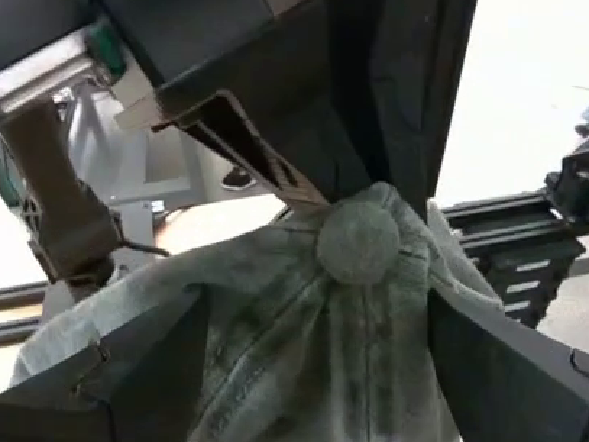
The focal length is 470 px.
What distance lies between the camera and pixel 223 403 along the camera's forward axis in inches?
3.81

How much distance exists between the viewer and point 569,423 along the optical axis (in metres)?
0.063

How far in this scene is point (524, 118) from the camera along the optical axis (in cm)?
237.2

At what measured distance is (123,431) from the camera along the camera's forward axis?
0.197 feet

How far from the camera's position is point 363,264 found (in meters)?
0.098

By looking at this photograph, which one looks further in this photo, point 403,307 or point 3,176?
point 3,176

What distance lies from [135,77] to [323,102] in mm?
37

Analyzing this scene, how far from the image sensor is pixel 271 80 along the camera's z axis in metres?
0.084

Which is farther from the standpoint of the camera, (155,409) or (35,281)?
(35,281)

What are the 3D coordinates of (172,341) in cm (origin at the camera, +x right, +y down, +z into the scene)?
(-2.1, 2.1, 7.9)

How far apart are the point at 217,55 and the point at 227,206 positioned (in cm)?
59.0

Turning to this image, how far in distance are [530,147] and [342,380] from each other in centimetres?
237.9

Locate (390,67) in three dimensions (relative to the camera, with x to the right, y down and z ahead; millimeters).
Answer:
(20, -32, 99)

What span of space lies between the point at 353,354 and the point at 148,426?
47 millimetres

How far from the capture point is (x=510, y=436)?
7.5 centimetres

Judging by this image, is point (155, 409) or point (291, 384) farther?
point (291, 384)

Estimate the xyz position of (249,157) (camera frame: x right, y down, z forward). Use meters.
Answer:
(-0.011, -0.016, 0.115)

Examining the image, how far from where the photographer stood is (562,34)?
7.831 feet

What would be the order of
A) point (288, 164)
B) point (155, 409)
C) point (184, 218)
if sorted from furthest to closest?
point (184, 218) > point (288, 164) > point (155, 409)

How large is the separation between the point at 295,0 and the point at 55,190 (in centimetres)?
38.1

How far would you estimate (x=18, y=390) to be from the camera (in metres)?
0.059

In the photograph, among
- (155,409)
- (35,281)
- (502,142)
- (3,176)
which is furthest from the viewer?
(502,142)

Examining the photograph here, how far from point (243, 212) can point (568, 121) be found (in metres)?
2.240
